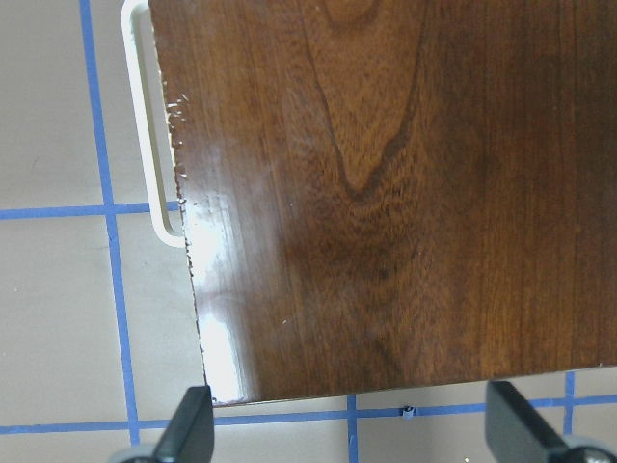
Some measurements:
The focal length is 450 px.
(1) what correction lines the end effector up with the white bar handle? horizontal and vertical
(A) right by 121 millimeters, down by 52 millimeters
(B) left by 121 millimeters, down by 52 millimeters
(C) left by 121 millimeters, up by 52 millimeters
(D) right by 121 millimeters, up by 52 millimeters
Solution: (C)
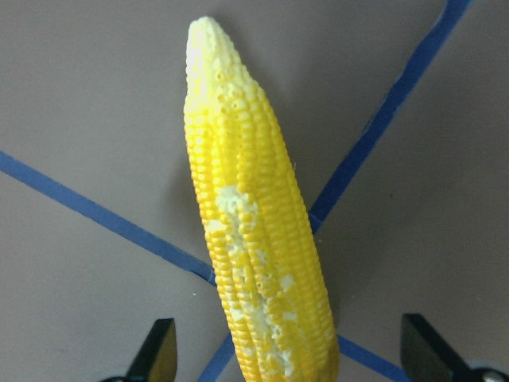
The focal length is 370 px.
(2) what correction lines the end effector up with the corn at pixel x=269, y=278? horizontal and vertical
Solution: left by 7 millimeters, up by 20 millimeters
